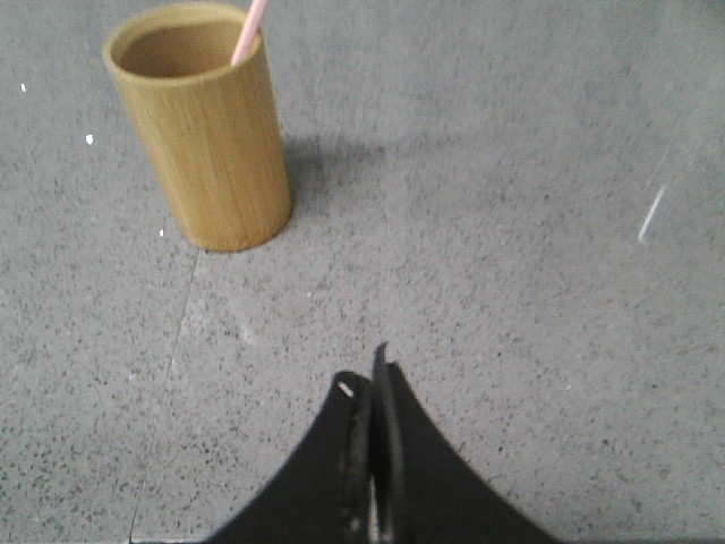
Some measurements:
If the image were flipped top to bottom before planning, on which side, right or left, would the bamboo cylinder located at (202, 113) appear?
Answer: left
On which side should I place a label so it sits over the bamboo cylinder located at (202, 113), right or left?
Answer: left
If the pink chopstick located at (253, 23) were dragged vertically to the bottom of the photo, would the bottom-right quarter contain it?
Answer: no
